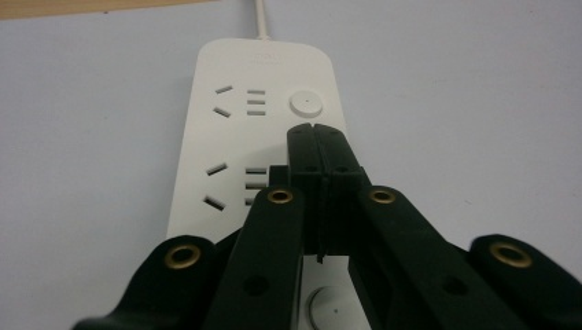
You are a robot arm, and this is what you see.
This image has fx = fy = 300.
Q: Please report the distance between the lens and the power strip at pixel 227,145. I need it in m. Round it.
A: 0.12
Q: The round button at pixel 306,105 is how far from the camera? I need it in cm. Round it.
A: 13
